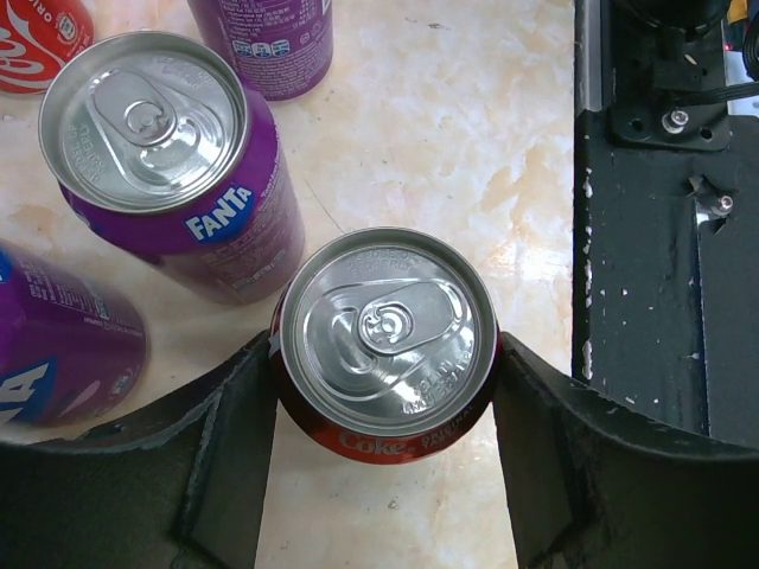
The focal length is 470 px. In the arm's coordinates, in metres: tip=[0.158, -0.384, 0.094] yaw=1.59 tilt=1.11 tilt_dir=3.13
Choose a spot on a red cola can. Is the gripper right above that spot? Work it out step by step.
Red cola can: at (383, 340)
Spot straight below the gripper: (388, 344)
Offset right in the picture ≈ -0.003 m
Offset up in the picture ≈ -0.003 m
Picture right, in the arm's axes = (cos(yaw), sin(yaw)) = (cos(1.59), sin(1.59)) = (-0.019, 1.000)
Picture up, in the arm's axes = (-sin(yaw), cos(yaw)) = (-1.000, -0.019)
Move = offset right × picture right + offset up × picture up = -0.003 × (-0.019, 1.000) + (-0.003) × (-1.000, -0.019) = (0.003, -0.003) m
Goal = tip + move = (0.158, -0.384) + (0.003, -0.003) = (0.161, -0.387) m
Distance to move = √(0.003² + (-0.003)²) = 0.004 m
Lined up (within 0.02 m)? 0.004 < 0.02, so yes
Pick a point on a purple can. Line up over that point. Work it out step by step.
Purple can: at (161, 151)
Spot straight below the gripper: (388, 344)
Offset right in the picture ≈ -0.061 m
Offset up in the picture ≈ 0.046 m
Picture right, in the arm's axes = (cos(yaw), sin(yaw)) = (cos(1.59), sin(1.59)) = (-0.019, 1.000)
Picture up, in the arm's axes = (-sin(yaw), cos(yaw)) = (-1.000, -0.019)
Move = offset right × picture right + offset up × picture up = -0.061 × (-0.019, 1.000) + 0.046 × (-1.000, -0.019) = (-0.045, -0.062) m
Goal = tip + move = (0.158, -0.384) + (-0.045, -0.062) = (0.113, -0.446) m
Distance to move = √((-0.045)² + (-0.062)²) = 0.077 m
Lined up before the move (within 0.02 m)? 0.077 ≥ 0.02, so no
